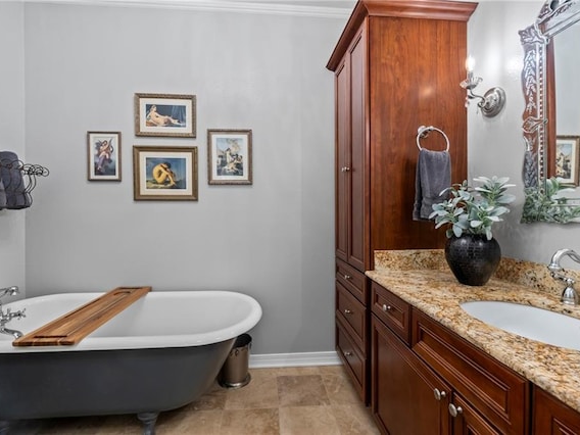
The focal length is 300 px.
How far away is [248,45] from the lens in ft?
7.49

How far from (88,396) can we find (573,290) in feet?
7.01

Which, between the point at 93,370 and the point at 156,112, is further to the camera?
the point at 156,112

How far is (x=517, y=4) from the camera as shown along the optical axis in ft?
4.75

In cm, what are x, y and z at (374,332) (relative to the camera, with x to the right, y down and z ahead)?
(43, 59, 155)

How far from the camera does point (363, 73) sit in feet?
5.42

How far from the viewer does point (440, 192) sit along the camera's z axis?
4.93 feet

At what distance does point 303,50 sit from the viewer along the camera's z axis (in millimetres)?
2320

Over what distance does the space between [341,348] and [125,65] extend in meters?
2.63

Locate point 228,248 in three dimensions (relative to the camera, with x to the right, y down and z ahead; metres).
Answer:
(-0.48, 0.24, 2.32)

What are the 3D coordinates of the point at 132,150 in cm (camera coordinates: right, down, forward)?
(-118, -50, 222)

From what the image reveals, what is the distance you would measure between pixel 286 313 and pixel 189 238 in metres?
0.96

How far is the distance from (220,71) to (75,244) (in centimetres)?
169

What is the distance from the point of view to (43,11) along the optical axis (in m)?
2.16

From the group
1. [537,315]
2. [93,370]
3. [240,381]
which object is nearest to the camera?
[537,315]

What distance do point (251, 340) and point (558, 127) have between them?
2188 mm

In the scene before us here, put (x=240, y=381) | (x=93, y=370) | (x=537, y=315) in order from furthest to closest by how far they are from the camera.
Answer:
(x=240, y=381) → (x=93, y=370) → (x=537, y=315)

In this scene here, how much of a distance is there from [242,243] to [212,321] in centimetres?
60

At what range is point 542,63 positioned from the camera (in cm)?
130

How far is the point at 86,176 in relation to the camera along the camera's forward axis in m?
2.20

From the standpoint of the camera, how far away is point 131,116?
2220 millimetres

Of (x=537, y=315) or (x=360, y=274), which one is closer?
(x=537, y=315)

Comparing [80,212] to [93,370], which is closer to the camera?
[93,370]
